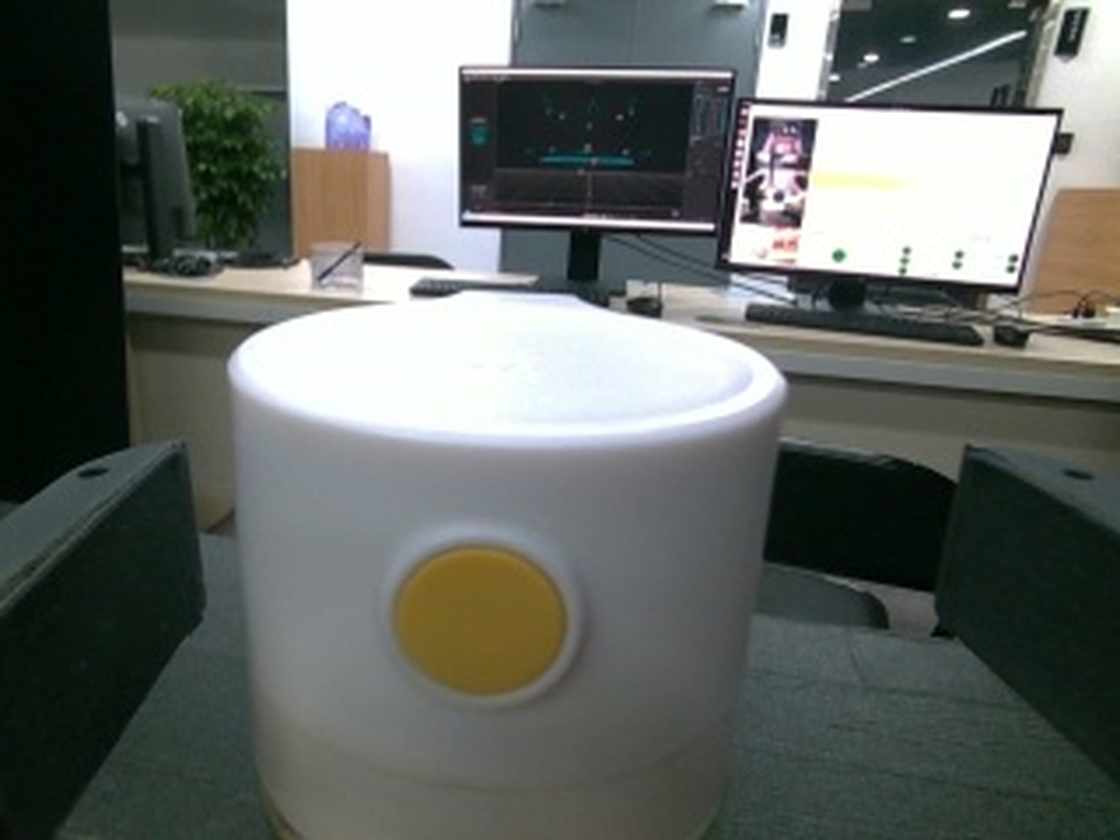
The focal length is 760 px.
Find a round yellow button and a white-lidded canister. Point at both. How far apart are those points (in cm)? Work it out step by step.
Round yellow button: pixel (481, 610), depth ≈ 6.2 cm
White-lidded canister: pixel (509, 446), depth ≈ 5.9 cm
Offset across the image ≈ 1.4 cm
Depth offset = 6.2 − 5.9 = 0.3 cm
Total distance = √(offset across the image² + depth offset²) = √(1.4² + 0.3²) = 1.4 cm
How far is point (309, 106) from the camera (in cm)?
454.1
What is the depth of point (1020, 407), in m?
1.339
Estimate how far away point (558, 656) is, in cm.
6.3
